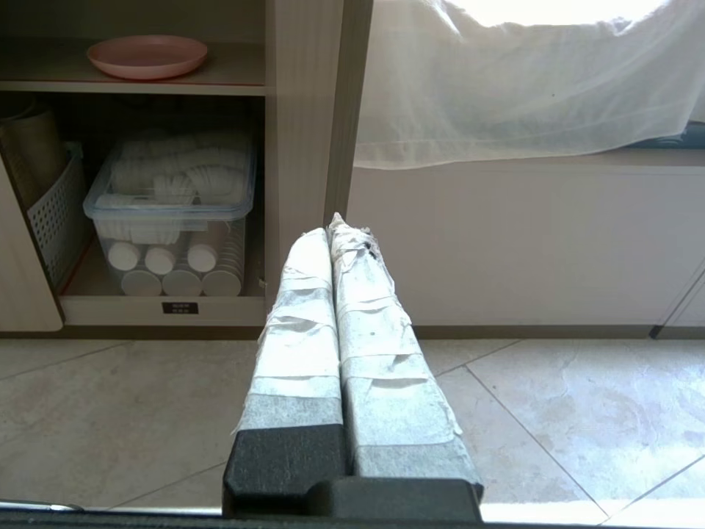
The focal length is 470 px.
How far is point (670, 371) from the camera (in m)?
0.965
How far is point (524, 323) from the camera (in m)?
0.988
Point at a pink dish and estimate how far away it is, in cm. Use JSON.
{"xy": [147, 50], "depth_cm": 86.5}
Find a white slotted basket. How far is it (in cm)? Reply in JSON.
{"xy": [59, 221], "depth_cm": 96.1}
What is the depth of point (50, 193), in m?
0.915
